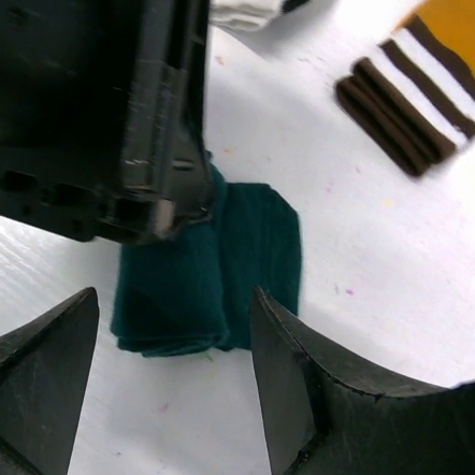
Input: From the camera's spot, on which side of the teal sock at pixel x=184, y=288 should I tell someone to look for the striped cuff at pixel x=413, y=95, left or right?
Output: right
Input: Which direction, left or right, in the image should the striped cuff be carried to place it onto the teal sock at pixel x=184, y=288?
Output: left
Input: Trimming the picture strip by strip from its bottom, does the teal sock at pixel x=184, y=288 survive longer than the striped cuff?
Output: no
